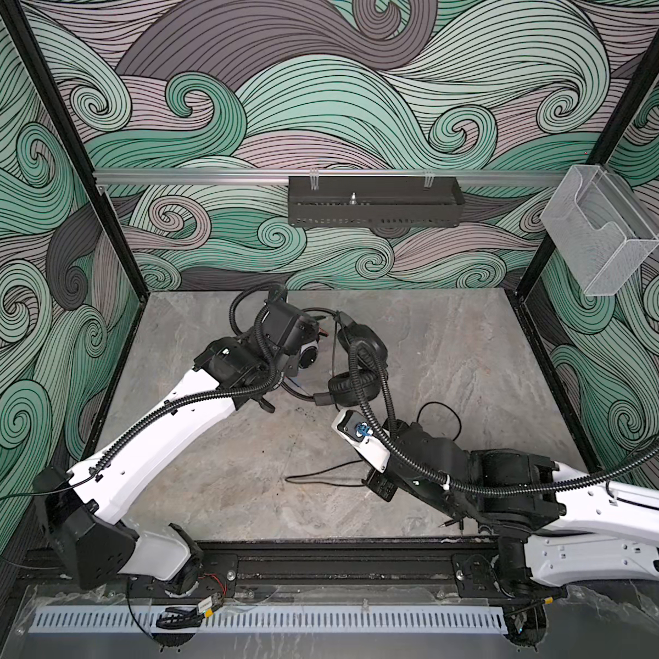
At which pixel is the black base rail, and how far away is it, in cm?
(346, 562), 76.9 cm
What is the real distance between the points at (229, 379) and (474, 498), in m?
0.310
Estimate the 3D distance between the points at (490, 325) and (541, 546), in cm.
67.7
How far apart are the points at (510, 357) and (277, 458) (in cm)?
69.2
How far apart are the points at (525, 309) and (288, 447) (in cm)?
88.6
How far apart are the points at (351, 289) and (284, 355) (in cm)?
76.9
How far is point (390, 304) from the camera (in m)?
1.221
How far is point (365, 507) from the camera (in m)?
0.836
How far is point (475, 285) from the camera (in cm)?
128.2
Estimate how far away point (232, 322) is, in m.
0.662
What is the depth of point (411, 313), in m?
1.201
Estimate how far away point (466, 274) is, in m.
1.261
